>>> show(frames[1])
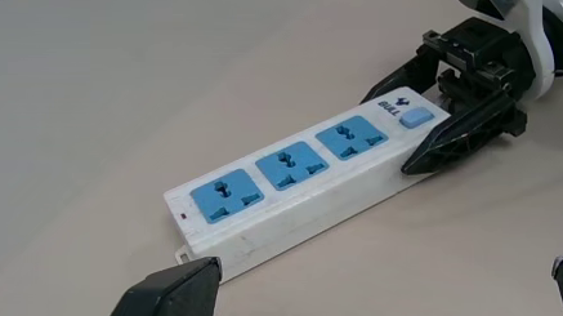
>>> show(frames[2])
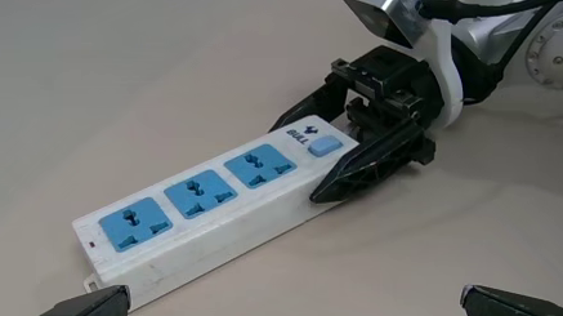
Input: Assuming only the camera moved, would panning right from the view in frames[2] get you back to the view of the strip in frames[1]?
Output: No.
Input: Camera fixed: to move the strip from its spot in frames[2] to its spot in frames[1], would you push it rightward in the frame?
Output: Yes.
